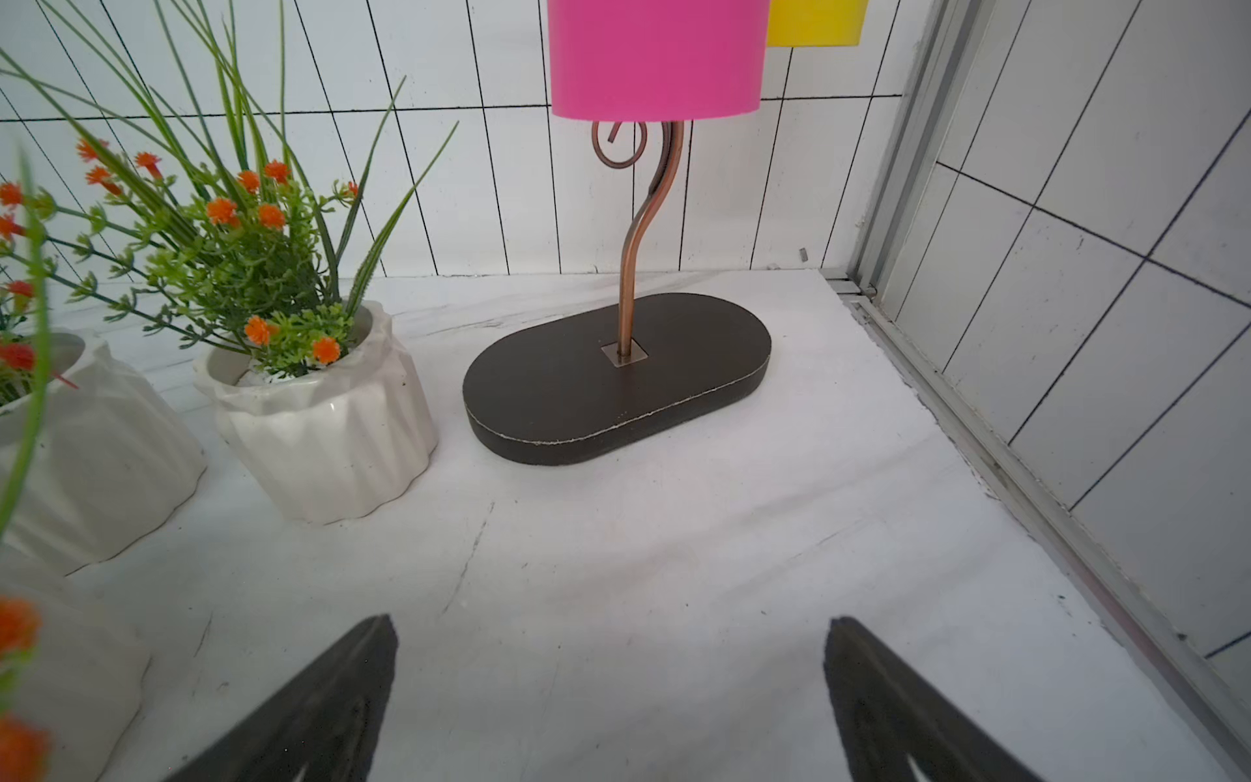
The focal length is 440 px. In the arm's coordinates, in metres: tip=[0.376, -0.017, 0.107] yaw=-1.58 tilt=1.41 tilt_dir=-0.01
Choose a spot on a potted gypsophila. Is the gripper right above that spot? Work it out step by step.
Potted gypsophila: at (245, 259)
Spot straight below the gripper: (611, 780)
Gap right in the image ≈ -0.124 m
Gap up in the image ≈ 0.096 m
Image right, in the arm's axes = (cos(yaw), sin(yaw)) = (cos(-1.58), sin(-1.58)) = (-0.009, -1.000)
Image up, in the arm's axes = (-sin(yaw), cos(yaw)) = (1.000, -0.009)
Move = gap right × image right + gap up × image up = -0.124 × (-0.009, -1.000) + 0.096 × (1.000, -0.009) = (0.097, 0.123) m
New position = tip + move = (0.376, -0.017) + (0.097, 0.123) = (0.473, 0.106) m
Length of the move = √(0.097² + 0.123²) = 0.157 m
Lined up (within 0.02 m)? 0.157 ≥ 0.02, so no
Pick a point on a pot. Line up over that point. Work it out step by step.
Pot: at (119, 463)
Spot straight below the gripper: (611, 780)
Gap right in the image ≈ -0.237 m
Gap up in the image ≈ 0.104 m
Image right, in the arm's axes = (cos(yaw), sin(yaw)) = (cos(-1.58), sin(-1.58)) = (-0.009, -1.000)
Image up, in the arm's axes = (-sin(yaw), cos(yaw)) = (1.000, -0.009)
Move = gap right × image right + gap up × image up = -0.237 × (-0.009, -1.000) + 0.104 × (1.000, -0.009) = (0.106, 0.236) m
New position = tip + move = (0.376, -0.017) + (0.106, 0.236) = (0.482, 0.219) m
Length of the move = √(0.106² + 0.236²) = 0.259 m
Lined up already (within 0.02 m)? 0.259 ≥ 0.02, so no
